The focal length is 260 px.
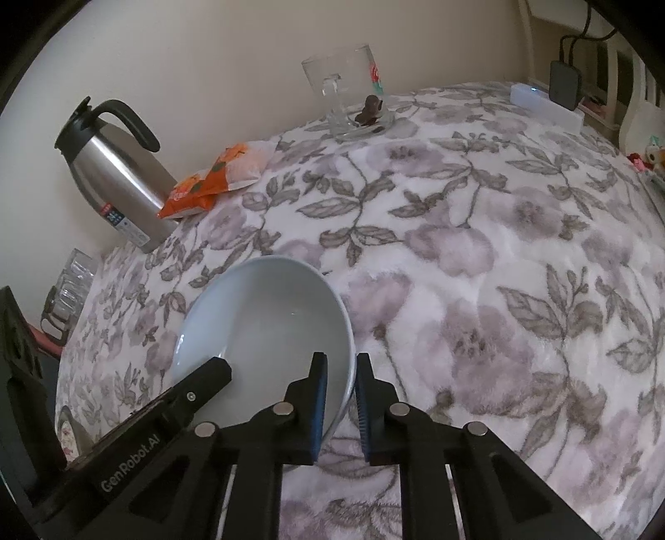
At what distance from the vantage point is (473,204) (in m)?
0.17

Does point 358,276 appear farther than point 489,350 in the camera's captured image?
Yes

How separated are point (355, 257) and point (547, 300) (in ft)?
0.46

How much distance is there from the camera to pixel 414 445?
0.06m

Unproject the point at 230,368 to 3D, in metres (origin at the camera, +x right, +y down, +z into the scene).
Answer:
(-0.068, 0.048, 0.148)

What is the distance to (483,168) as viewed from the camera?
18.6cm

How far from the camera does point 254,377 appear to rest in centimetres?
14.5

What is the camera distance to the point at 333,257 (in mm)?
193

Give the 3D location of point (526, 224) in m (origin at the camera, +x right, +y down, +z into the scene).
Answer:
(0.143, -0.051, 0.148)

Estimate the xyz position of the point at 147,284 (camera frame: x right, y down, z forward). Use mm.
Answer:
(-268, -12, 288)

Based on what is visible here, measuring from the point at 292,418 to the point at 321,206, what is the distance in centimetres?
19.4

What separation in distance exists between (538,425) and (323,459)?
0.416ft

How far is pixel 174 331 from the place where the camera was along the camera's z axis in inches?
8.66

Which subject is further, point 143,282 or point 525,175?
point 143,282

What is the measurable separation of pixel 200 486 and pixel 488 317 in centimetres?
15.8

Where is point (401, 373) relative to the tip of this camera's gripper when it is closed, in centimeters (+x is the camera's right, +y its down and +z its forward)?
(3.6, 1.0, 0.9)

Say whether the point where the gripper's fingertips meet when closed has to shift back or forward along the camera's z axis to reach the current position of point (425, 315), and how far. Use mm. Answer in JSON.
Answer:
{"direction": "forward", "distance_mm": 20}

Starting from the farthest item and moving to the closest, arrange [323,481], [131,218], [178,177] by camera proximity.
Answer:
[178,177] > [131,218] > [323,481]

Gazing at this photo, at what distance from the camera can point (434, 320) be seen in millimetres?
145

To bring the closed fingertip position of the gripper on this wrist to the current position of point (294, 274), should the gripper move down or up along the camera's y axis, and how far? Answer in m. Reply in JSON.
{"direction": "up", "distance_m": 0.047}

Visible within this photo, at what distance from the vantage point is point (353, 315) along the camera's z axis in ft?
0.54

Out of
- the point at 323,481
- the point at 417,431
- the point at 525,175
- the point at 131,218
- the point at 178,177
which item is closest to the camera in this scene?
the point at 417,431

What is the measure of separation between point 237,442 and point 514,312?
15.6 centimetres

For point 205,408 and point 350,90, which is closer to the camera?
point 205,408

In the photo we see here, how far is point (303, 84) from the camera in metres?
0.31

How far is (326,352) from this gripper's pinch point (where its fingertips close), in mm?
9
